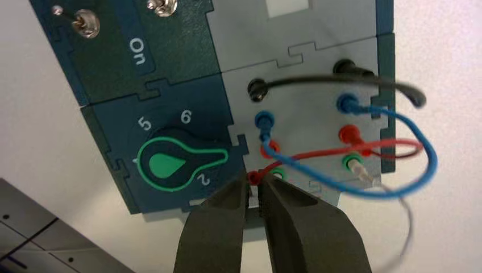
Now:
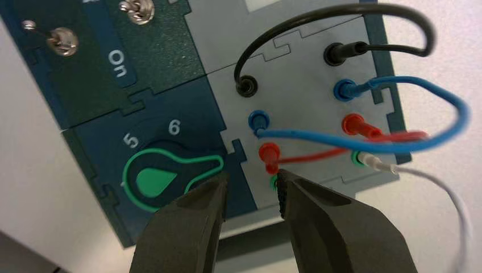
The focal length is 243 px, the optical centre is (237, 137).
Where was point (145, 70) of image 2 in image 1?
[163, 61]
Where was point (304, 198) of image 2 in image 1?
on the gripper
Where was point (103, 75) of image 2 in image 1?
[123, 61]
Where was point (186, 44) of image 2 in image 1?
[205, 41]
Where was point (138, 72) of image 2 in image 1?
[156, 62]
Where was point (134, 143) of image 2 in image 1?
[148, 126]
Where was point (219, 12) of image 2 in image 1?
[240, 15]
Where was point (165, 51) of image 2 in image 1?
[184, 45]
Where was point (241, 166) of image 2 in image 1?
[243, 158]
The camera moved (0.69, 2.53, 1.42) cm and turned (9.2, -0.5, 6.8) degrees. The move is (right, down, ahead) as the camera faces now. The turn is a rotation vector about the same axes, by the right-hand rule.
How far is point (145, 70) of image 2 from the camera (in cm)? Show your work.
In image 1: (163, 61)
Lens distortion: small
Corrected for the turn = (163, 61) rotated by (-9.2, 0.5, -6.8) degrees = (162, 111)
Disparity in y = 111 - 70 = 41 px
Pixels from centre = 111 - 137 = -26 px
Depth = (focal length × move down - pixels from centre × move ahead) / disparity = (243 × 2.53 - (-26) × 1.42) / 41 = (614.79 - (-36.92)) / 41 = 651.71 / 41 = 15.9 cm
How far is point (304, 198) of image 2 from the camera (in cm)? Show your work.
In image 1: it moves with the camera, so can't triangulate
Depth ≈ 9.6 cm
